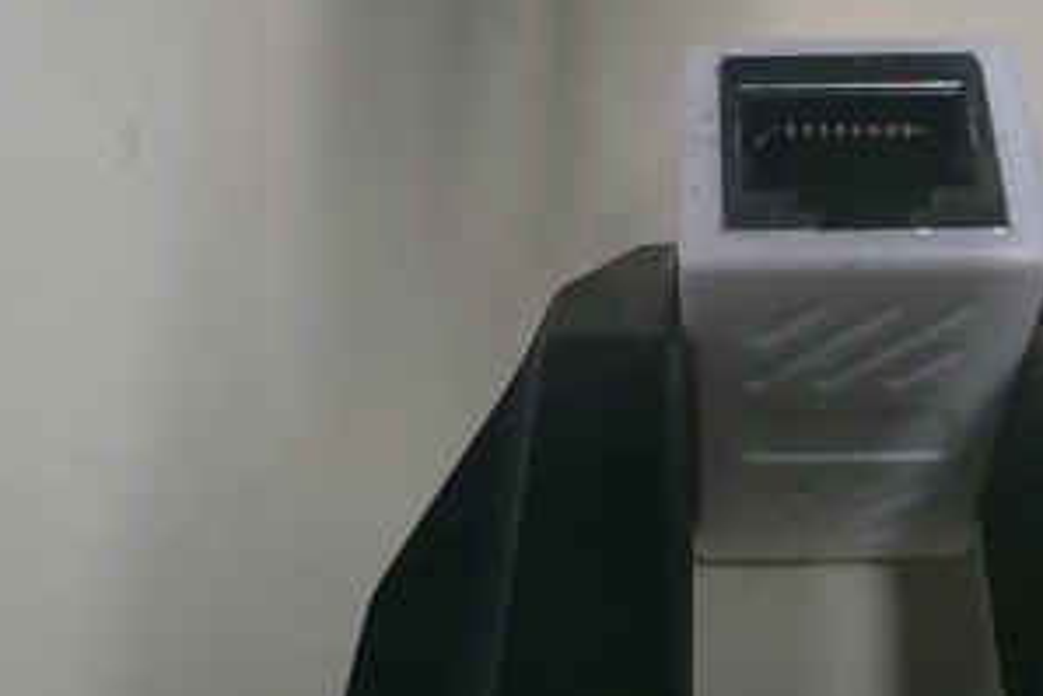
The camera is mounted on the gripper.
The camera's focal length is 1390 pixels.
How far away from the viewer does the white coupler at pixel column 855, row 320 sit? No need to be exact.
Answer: 8 centimetres
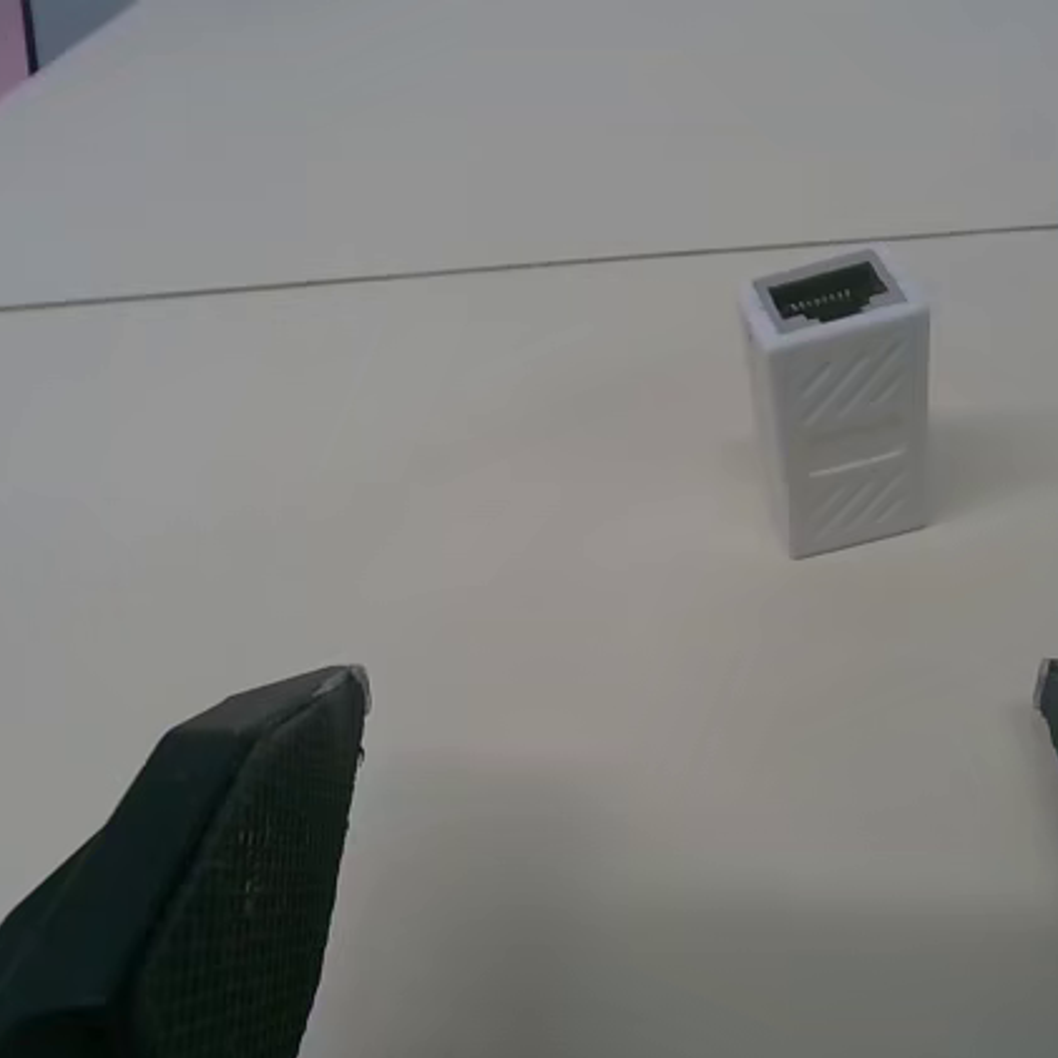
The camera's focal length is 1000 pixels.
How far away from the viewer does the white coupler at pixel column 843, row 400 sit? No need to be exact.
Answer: 13 centimetres
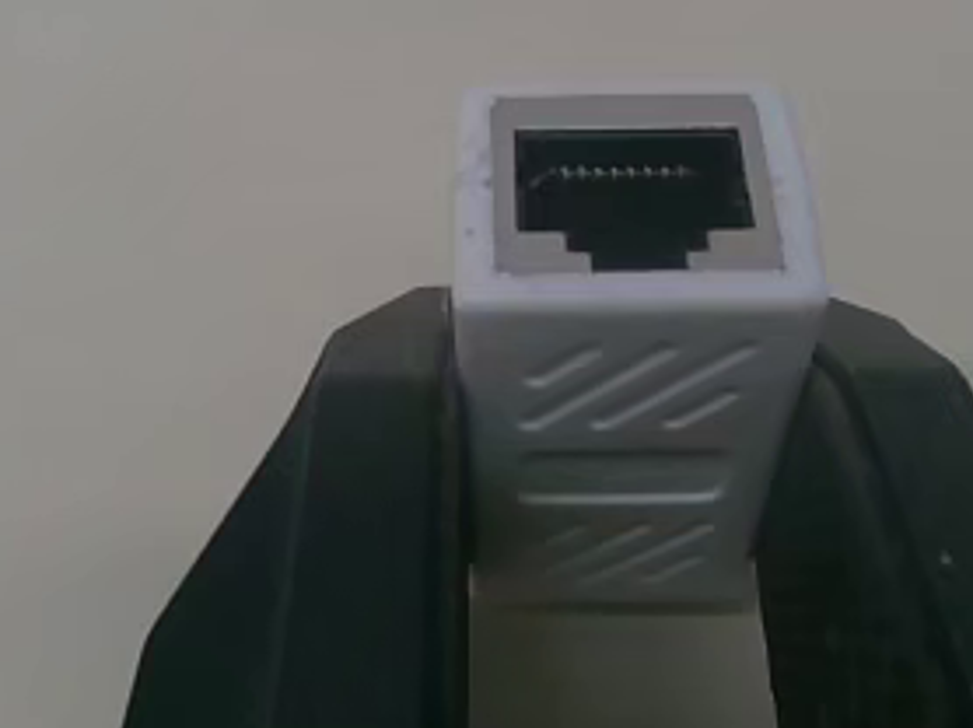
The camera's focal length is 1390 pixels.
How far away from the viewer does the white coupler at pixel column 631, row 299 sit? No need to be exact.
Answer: 8 centimetres
